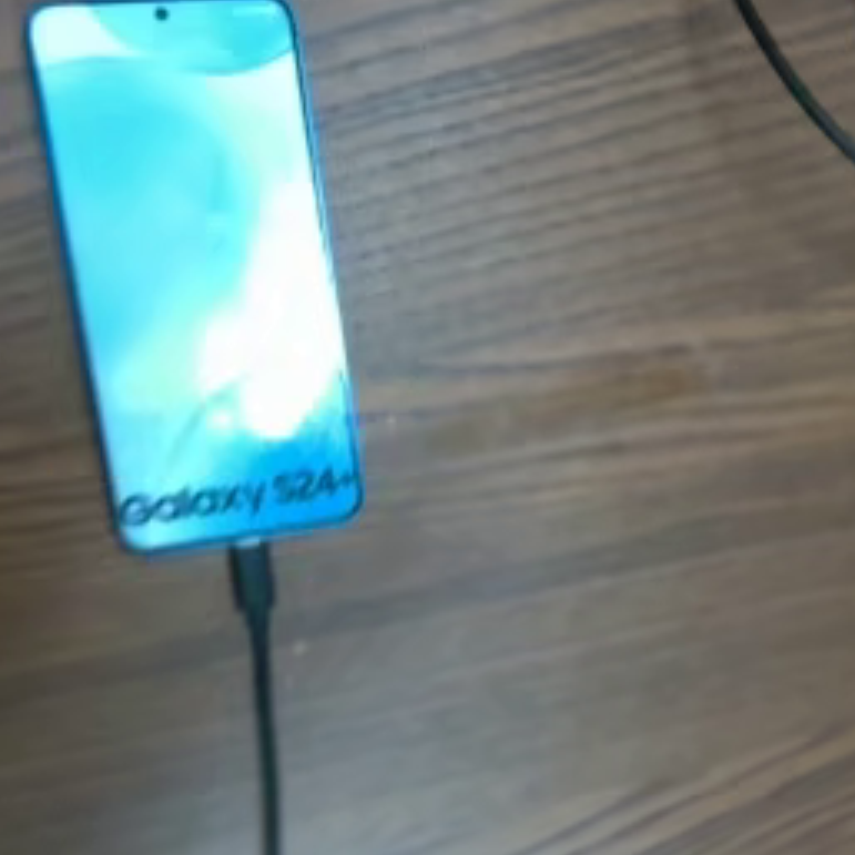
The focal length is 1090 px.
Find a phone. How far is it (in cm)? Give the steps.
Location: (174, 104)
Endpoints: (72, 285), (327, 241)
Span in pixels = √((327 − 72)² + (285 − 241)²) = 259 px
Actual span ≈ 7.5 cm
Distance = focal length × actual span ÷ span in pixels = 1090 × 7.5 ÷ 259 = 31.6 cm
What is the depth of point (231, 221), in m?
0.319
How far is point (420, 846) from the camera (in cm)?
37.7
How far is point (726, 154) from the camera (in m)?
0.369
